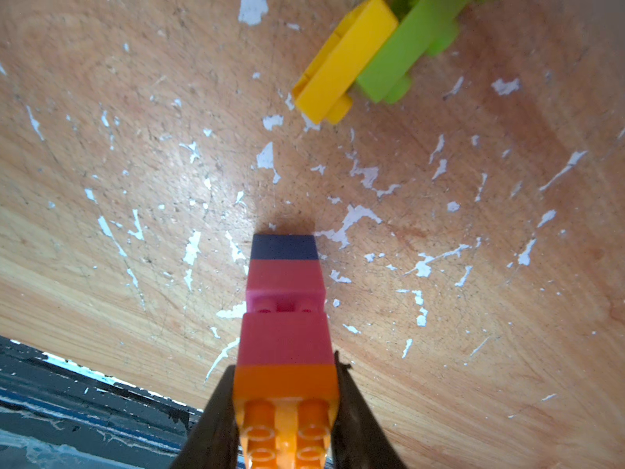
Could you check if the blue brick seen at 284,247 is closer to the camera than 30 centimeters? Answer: Yes.
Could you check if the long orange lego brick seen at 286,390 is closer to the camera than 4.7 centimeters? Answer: No.
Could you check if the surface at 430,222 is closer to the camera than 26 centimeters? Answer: Yes.
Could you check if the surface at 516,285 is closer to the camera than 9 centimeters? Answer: No.
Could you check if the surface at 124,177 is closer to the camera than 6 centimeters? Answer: No.
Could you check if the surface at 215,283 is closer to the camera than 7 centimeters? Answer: No.
